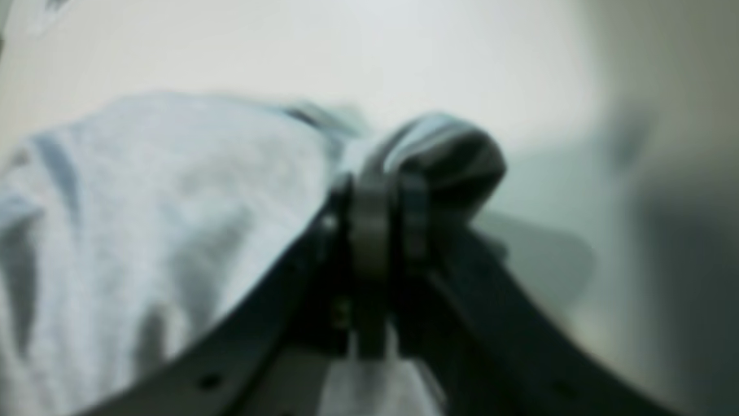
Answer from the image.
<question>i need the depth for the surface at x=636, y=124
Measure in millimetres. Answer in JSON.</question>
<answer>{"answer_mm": 125}</answer>
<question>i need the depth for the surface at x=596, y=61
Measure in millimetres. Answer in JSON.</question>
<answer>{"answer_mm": 135}</answer>
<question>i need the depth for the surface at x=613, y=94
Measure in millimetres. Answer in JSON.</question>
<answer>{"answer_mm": 131}</answer>
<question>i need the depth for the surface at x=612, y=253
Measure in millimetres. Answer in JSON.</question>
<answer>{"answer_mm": 122}</answer>
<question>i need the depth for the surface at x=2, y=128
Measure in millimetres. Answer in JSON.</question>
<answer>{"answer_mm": 489}</answer>
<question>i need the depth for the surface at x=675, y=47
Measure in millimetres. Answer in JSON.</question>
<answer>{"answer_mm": 124}</answer>
